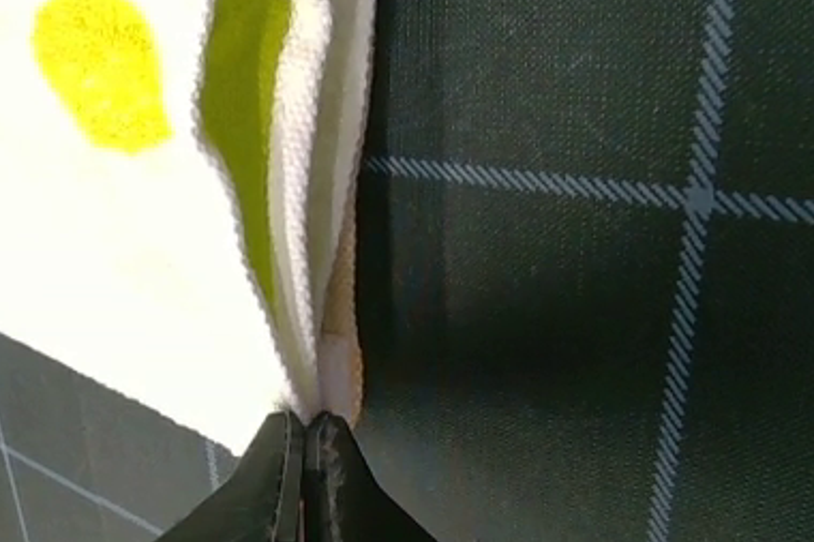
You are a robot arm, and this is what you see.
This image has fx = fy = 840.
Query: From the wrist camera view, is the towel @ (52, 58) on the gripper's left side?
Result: yep
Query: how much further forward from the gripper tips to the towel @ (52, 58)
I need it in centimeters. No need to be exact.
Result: 6 centimeters.
